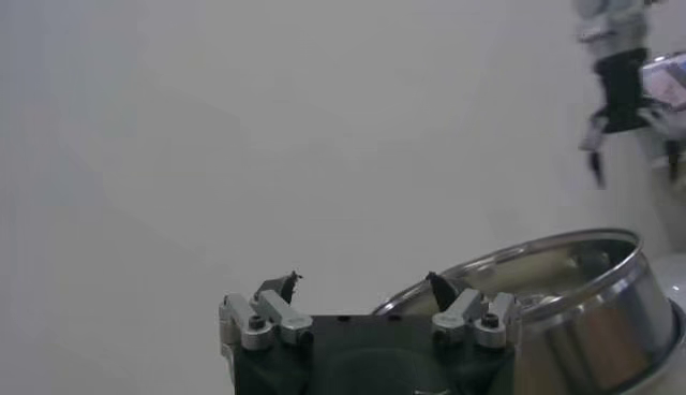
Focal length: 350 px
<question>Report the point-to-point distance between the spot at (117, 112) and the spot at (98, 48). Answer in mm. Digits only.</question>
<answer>138</answer>
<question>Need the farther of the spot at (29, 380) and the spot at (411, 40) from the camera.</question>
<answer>spot at (411, 40)</answer>
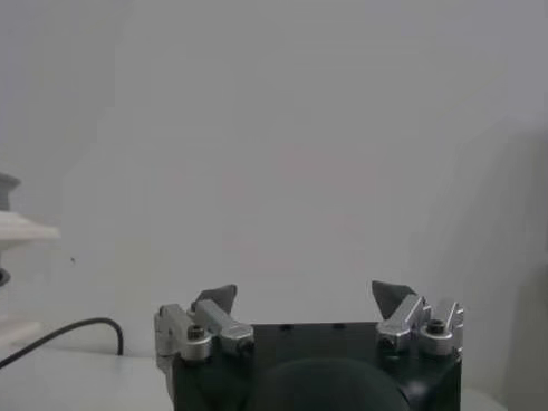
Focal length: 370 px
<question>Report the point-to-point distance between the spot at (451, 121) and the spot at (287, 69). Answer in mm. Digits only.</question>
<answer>281</answer>
